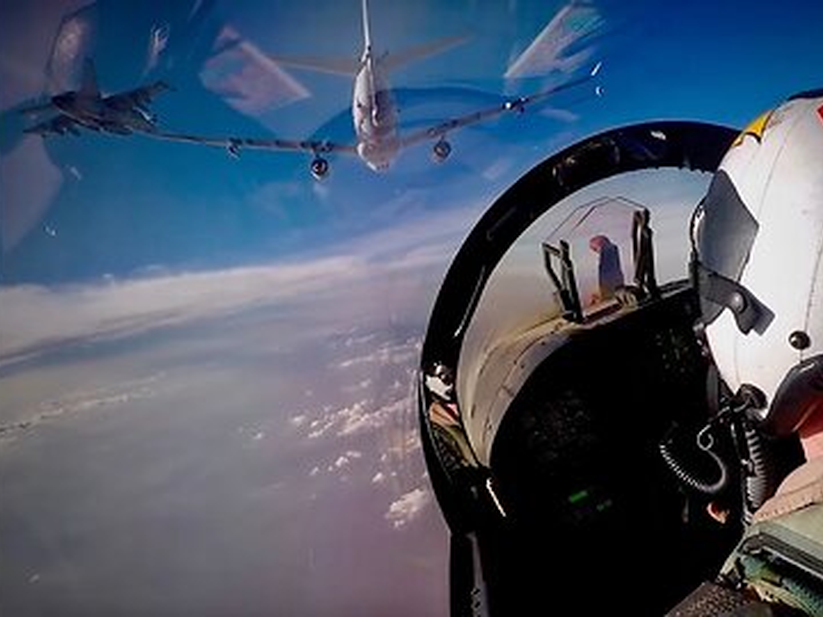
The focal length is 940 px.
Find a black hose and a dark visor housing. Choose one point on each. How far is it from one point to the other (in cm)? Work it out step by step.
Black hose: at (757, 471), depth: about 86.8 cm
Dark visor housing: at (725, 257), depth: about 77.9 cm
Offset in the image plane: about 20.0 cm
Depth offset = 86.8 - 77.9 = 8.9 cm
Straight-line distance = sqrt(offset in the image plane^2 + depth offset^2) = sqrt(20.0^2 + 8.9^2) = 21.9 cm
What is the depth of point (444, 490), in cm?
87.2
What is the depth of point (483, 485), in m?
0.88
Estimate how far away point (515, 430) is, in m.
0.92
